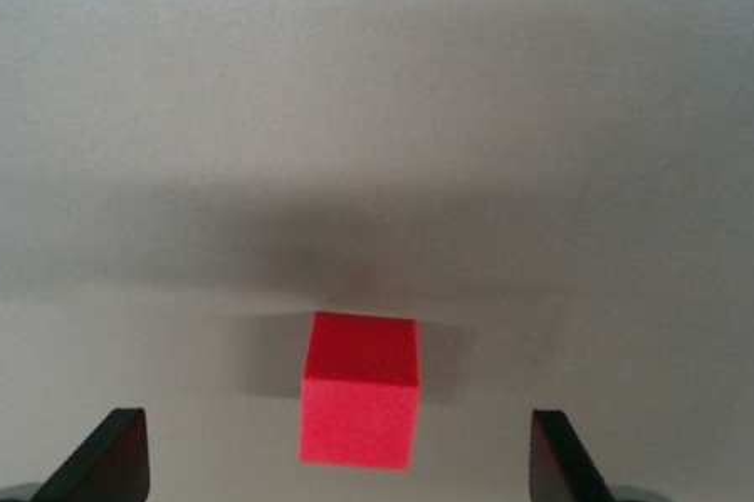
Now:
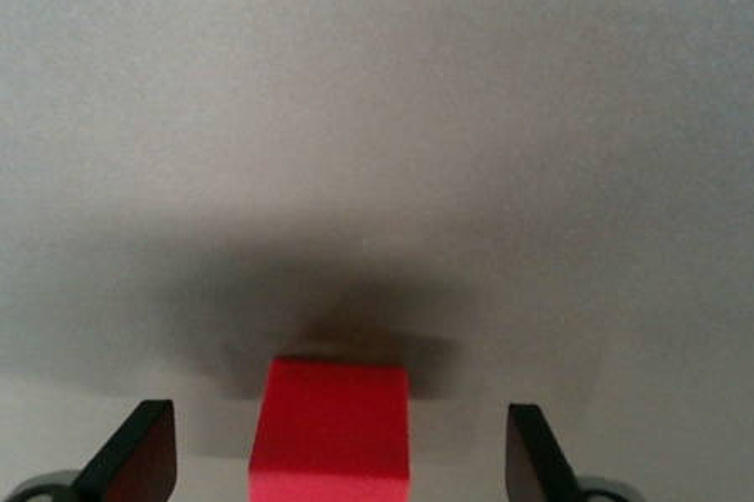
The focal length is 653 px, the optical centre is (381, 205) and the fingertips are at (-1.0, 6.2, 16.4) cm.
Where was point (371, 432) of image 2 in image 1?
[388, 358]
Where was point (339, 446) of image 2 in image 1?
[365, 365]
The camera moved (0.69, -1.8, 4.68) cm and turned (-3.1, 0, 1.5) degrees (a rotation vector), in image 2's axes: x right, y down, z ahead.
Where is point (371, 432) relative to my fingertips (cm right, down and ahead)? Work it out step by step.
In image 1: (388, 358)
Lens distortion: small
With the camera's turn undone = (388, 358) rotated by (3.1, 0, -1.5) degrees = (391, 321)
Parallax in y = 321 − 432 = -111 px
Pixels from centre = 321 − 205 = 116 px
Depth = (focal length × move down − pixels from centre × move ahead) ÷ parallax = (653 × (-1.8) − 116 × 4.68) ÷ (-111) = (-1175.4 − 542.88) ÷ (-111) = -1718.28 ÷ (-111) = 15.5 cm
Right of the camera = (x − centre x) × depth ÷ focal length = (371 − 381) × 15.5 ÷ 653 = -0.2 cm
Down from the camera = (y − centre y) × depth ÷ focal length = (432 − 205) × 15.5 ÷ 653 = 5.4 cm
Offset = (right, down, depth) − fingertips = (-0.2, 5.4, 15.5) − (-1.0, 6.2, 16.4) = (0.8, -0.8, -0.9) cm
Between the fingers? yes
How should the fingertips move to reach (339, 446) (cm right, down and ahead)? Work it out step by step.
In image 1: (365, 365)
Lens distortion: small
With the camera's turn undone = (365, 365) rotated by (3.1, 0, -1.5) degrees = (369, 328)
Parallax in y = 328 − 446 = -118 px
Pixels from centre = 328 − 205 = 123 px
Depth = (focal length × move down − pixels from centre × move ahead) ÷ parallax = (653 × (-1.8) − 123 × 4.68) ÷ (-118) = (-1175.4 − 575.64) ÷ (-118) = -1751.04 ÷ (-118) = 14.8 cm
Right of the camera = (x − centre x) × depth ÷ focal length = (339 − 381) × 14.8 ÷ 653 = -1.0 cm
Down from the camera = (y − centre y) × depth ÷ focal length = (446 − 205) × 14.8 ÷ 653 = 5.5 cm
Offset = (right, down, depth) − fingertips = (-1.0, 5.5, 14.8) − (-1.0, 6.2, 16.4) = (0.0, -0.7, -1.6) cm
Between the fingers? yes
